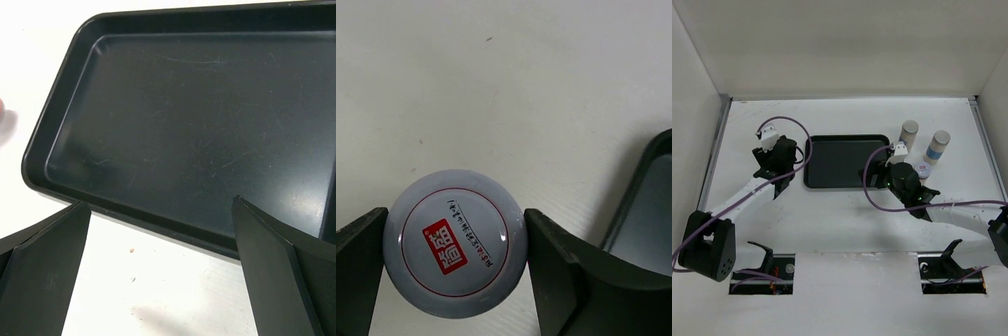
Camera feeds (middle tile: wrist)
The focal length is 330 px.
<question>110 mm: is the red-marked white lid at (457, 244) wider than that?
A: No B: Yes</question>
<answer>A</answer>
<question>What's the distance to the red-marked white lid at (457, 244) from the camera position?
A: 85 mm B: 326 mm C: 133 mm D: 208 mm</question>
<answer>C</answer>
